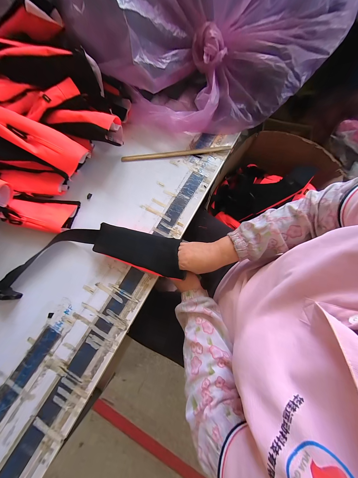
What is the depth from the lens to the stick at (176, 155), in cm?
51.2
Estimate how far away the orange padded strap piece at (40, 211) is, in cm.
44.4
